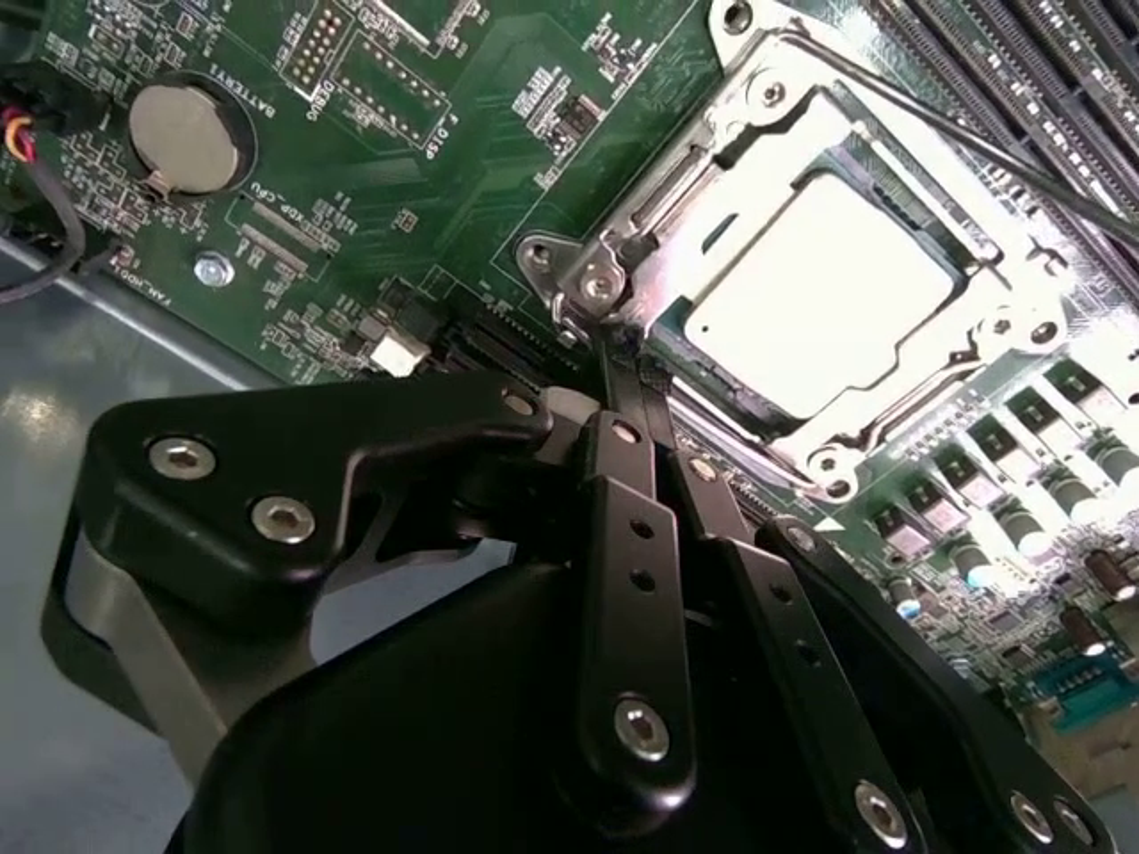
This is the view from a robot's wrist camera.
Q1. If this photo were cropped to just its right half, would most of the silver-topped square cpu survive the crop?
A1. Yes.

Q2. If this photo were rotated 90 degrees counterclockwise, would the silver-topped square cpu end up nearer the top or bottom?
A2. Top.

